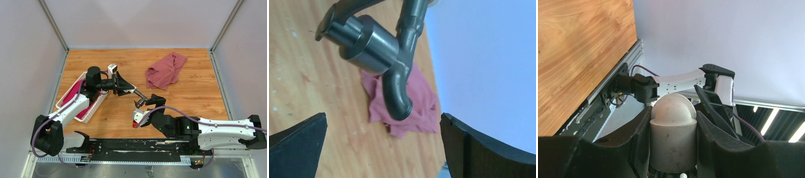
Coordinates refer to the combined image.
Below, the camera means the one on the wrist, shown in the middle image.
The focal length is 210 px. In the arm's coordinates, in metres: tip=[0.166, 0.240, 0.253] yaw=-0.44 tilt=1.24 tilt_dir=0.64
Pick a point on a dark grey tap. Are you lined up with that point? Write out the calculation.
Dark grey tap: at (388, 56)
Going straight down, the gripper lands at: (383, 117)
Offset right in the picture ≈ -0.022 m (as if seen from straight overhead; perspective puts the point's pixel right of the landing spot)
Offset up in the picture ≈ 0.036 m
Picture right, in the arm's axes = (cos(yaw), sin(yaw)) = (cos(-0.44), sin(-0.44)) = (0.905, -0.426)
Picture up, in the arm's axes = (-sin(yaw), cos(yaw)) = (0.426, 0.905)
Move = offset right × picture right + offset up × picture up = -0.022 × (0.905, -0.426) + 0.036 × (0.426, 0.905) = (-0.005, 0.042) m
New position = tip + move = (0.166, 0.240) + (-0.005, 0.042) = (0.161, 0.282) m
Length of the move = √((-0.005)² + 0.042²) = 0.042 m
Lined up (within 0.02 m)? 0.042 ≥ 0.02, so no
